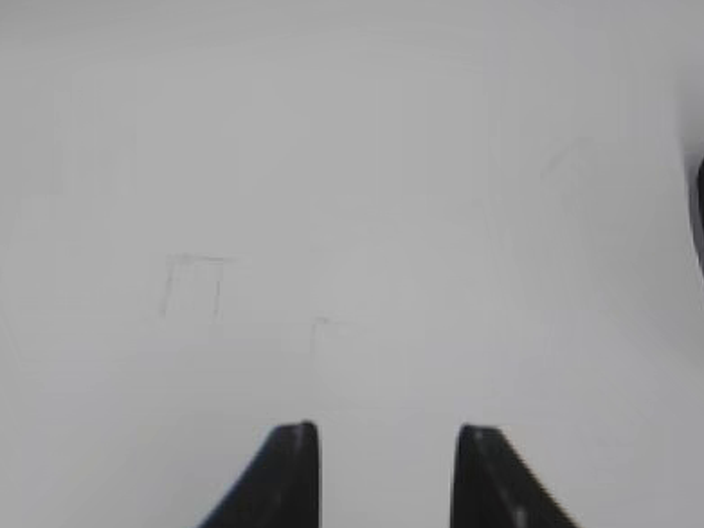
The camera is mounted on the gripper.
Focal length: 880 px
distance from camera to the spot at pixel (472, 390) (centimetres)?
The camera is 39.4cm from the spot at pixel (472, 390).

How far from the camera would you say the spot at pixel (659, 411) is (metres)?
It's about 0.388m away.

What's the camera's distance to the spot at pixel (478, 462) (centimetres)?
Close to 10.5cm.

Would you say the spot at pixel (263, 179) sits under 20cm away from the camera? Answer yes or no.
No.

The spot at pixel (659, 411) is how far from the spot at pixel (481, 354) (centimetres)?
Somewhere around 8.1cm.

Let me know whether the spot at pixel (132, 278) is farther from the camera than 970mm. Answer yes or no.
No.

